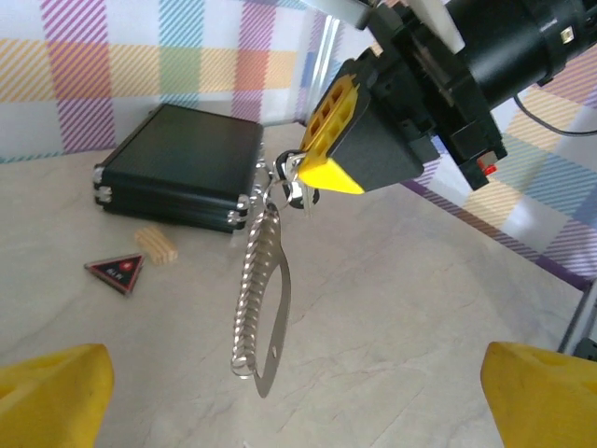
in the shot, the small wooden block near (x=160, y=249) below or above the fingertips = Above
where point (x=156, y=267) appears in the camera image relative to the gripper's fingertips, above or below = Above
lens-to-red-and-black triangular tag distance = 42 centimetres
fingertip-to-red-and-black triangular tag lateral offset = Left 20 centimetres
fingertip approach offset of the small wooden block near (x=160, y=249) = 33 centimetres
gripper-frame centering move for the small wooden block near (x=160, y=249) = Left 16 centimetres and down 15 centimetres
